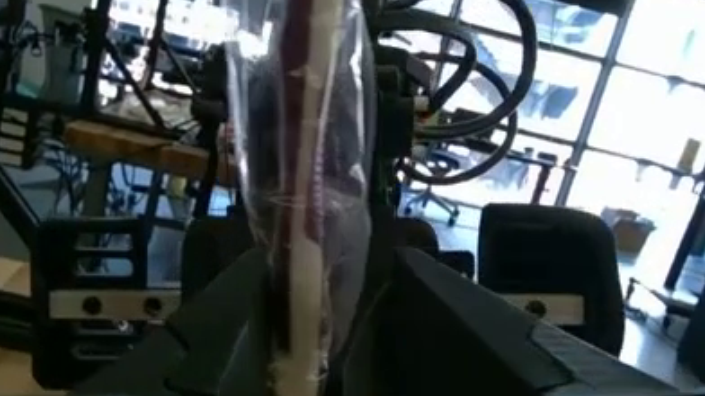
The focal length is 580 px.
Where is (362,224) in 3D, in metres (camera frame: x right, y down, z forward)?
(0.002, 0.005, 0.111)

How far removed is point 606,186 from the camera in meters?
4.485

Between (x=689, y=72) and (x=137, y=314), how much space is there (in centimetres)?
484.1

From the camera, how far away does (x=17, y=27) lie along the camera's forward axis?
1.502 m

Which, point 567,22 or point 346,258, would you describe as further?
point 567,22

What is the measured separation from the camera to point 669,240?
4019 millimetres

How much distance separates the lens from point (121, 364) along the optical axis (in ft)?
0.206

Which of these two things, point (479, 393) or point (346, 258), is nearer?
point (479, 393)

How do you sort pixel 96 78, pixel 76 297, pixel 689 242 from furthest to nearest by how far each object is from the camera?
1. pixel 689 242
2. pixel 96 78
3. pixel 76 297

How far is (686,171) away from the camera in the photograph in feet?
13.232

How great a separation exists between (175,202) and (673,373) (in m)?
2.661

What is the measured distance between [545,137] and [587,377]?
457.4cm

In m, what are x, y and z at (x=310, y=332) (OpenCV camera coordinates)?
(-0.007, 0.023, 0.100)

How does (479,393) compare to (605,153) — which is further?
(605,153)

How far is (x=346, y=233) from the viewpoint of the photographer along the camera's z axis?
0.350ft

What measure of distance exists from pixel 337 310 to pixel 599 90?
462.2cm

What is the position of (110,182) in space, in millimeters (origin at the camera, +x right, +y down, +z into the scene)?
(-660, -41, 1535)

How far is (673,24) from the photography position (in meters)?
4.250

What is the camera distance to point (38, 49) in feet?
5.741

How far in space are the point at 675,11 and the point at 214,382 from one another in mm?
4903

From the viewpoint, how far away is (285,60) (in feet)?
0.318

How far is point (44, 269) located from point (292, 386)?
12.3 centimetres

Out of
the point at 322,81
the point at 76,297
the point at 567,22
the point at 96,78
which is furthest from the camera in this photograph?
the point at 567,22
